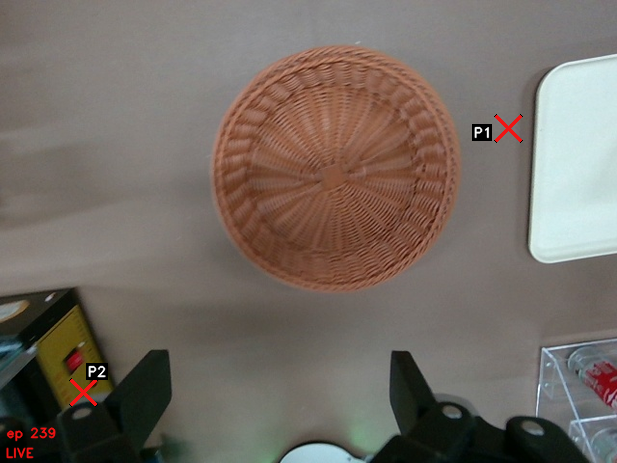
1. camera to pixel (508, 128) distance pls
I'd say 476 mm.
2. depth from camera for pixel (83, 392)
It's 524 mm away.
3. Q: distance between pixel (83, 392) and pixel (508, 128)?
Best guess: 678 mm.
